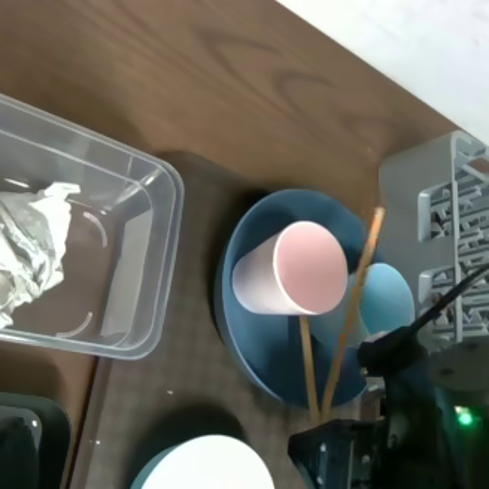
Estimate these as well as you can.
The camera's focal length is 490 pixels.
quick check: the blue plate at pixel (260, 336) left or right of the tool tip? Right
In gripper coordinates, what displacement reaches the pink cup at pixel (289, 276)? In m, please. Right by 0.032 metres, down by 0.098 metres, forward by 0.265 metres
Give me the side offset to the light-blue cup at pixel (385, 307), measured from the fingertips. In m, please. Right by 0.128 metres
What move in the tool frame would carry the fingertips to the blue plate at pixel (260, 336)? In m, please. Right by 0.011 metres, down by 0.183 metres, forward by 0.309 metres
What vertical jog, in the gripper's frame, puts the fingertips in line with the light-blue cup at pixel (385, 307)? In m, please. Down by 0.159 metres
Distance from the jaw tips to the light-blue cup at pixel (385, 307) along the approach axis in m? Roughly 0.320 metres
